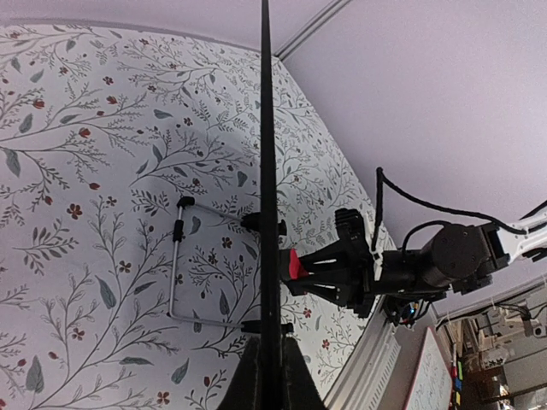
**Question:** What is the depth value of the point at (x=509, y=138)? In inches, please. Number only.
**Answer:** 22.7

**Question:** Depth of the point at (x=61, y=347) from the viewer? In inches, please. Number only.
**Answer:** 7.4

**Question:** Let me know the depth of the point at (x=120, y=193). In inches, please. Number only.
**Answer:** 12.0

**Question:** Taking 8.3 inches as the threshold, is the point at (x=44, y=56) beyond it from the camera? Yes or no?
**Answer:** Yes

**Question:** what depth is the point at (x=410, y=371) at
In inches, please. Number only.
**Answer:** 21.7

**Question:** does the point at (x=61, y=395) sit closer to the lens than the point at (x=268, y=275) does
Yes or no?
**Answer:** No

